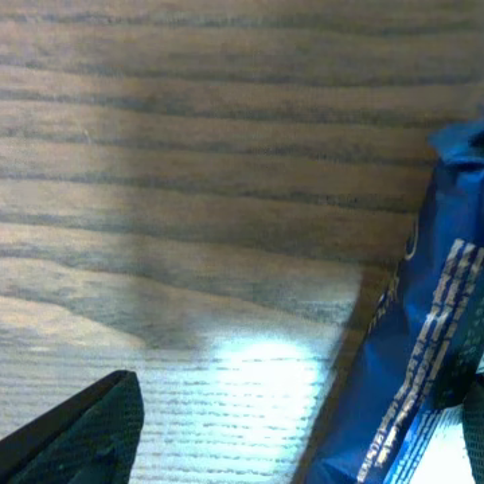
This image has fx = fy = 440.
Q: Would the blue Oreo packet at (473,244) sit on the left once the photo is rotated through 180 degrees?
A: Yes.
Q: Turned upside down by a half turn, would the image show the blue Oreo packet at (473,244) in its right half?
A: No.
